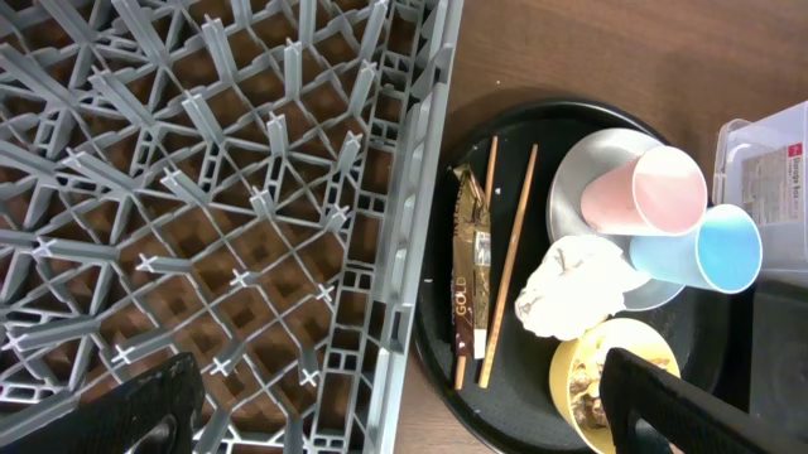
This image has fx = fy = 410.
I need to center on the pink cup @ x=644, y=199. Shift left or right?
right
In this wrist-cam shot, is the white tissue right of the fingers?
yes
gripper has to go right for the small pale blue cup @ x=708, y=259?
yes
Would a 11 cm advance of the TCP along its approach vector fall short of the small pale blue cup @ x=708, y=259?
yes
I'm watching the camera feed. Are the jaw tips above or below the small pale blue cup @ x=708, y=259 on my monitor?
below
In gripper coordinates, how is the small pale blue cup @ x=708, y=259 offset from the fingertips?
right: 27.4 cm / down: 11.4 cm / forward: 24.6 cm
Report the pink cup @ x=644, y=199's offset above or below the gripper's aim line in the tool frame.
down: 5.7 cm
